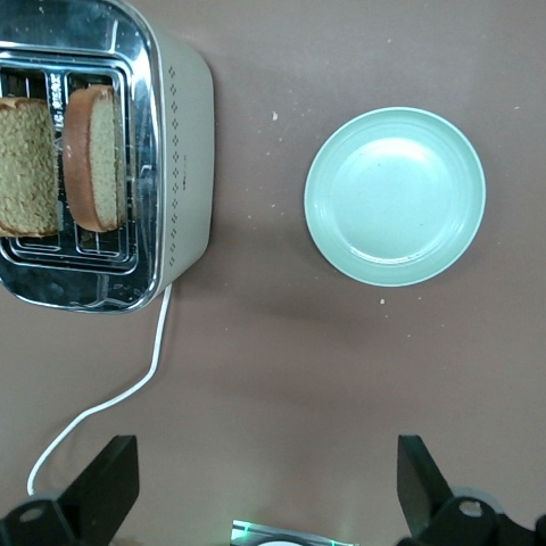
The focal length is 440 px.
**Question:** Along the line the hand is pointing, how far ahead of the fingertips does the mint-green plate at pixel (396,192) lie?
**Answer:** Roughly 355 mm.

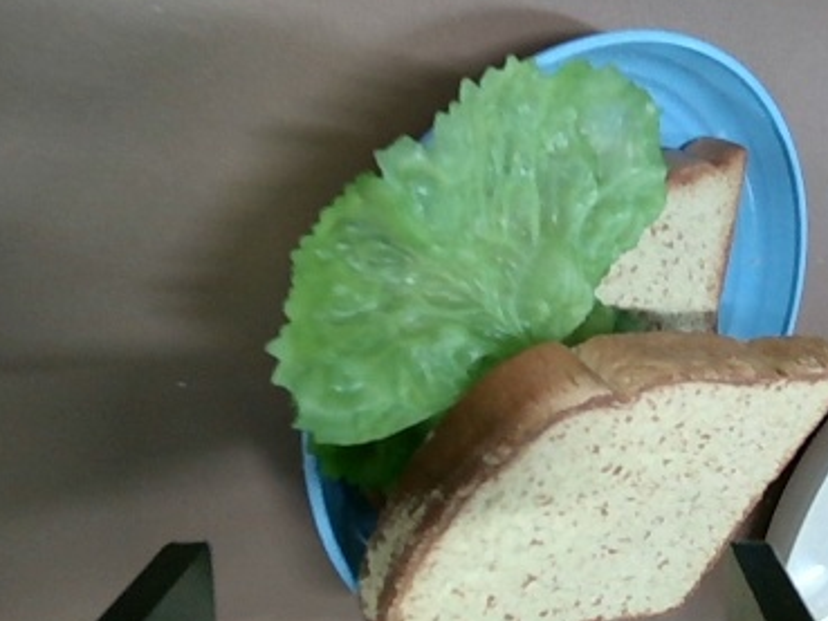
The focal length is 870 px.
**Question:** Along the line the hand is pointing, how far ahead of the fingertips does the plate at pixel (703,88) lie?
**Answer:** Roughly 122 mm.

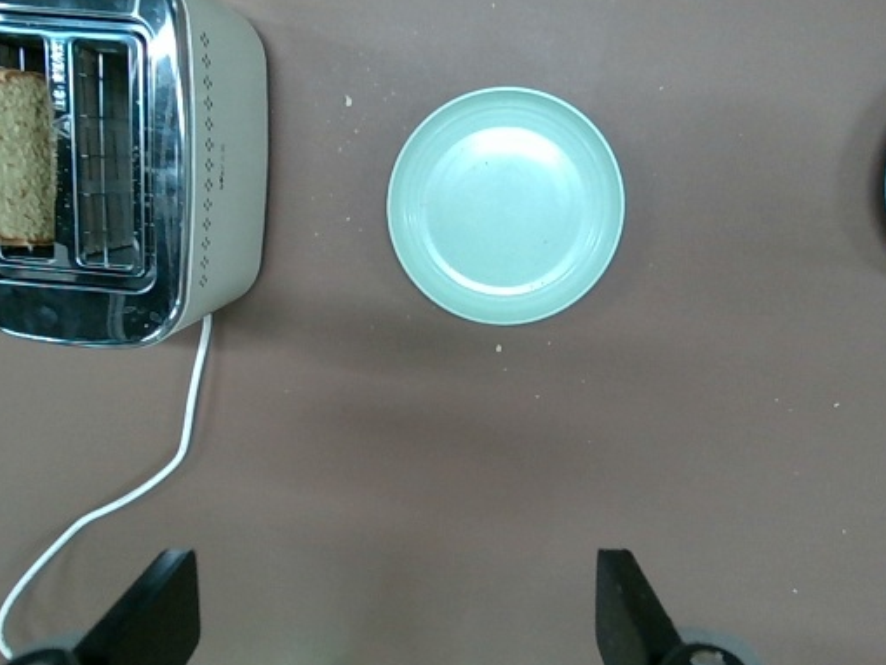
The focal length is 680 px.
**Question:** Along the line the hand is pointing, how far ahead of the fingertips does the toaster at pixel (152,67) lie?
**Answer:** Roughly 256 mm.

